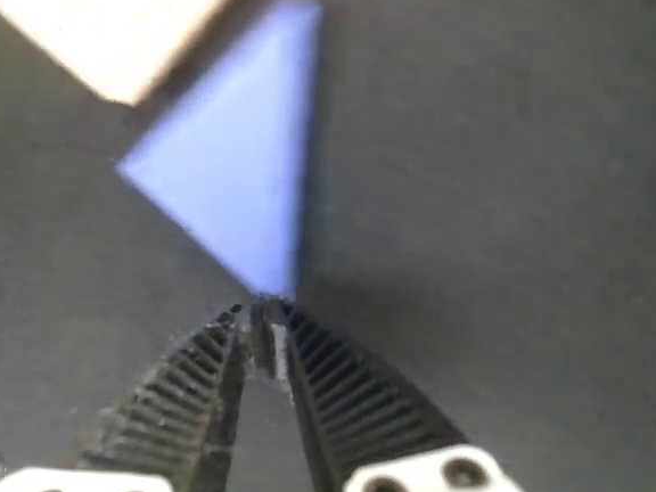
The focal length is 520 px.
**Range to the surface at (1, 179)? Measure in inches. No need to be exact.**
about 5 in

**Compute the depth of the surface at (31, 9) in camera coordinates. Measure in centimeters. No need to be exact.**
about 11 cm

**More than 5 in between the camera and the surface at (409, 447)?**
no

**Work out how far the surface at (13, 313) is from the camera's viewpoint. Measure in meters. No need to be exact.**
about 0.15 m

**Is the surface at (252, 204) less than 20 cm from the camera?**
yes

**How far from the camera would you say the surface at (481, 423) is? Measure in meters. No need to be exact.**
about 0.16 m

